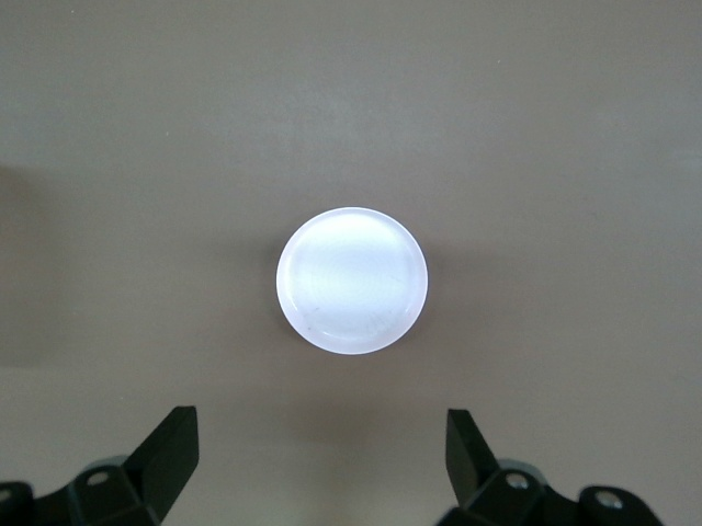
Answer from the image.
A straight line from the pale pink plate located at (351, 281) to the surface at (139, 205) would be 11 inches long.
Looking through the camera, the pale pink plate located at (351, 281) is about 21 inches away.
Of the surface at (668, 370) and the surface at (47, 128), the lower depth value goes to the surface at (47, 128).
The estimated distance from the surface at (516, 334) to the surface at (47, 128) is 25 inches.
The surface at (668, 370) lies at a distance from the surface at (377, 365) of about 16 inches.
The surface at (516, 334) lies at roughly 22 inches from the camera.
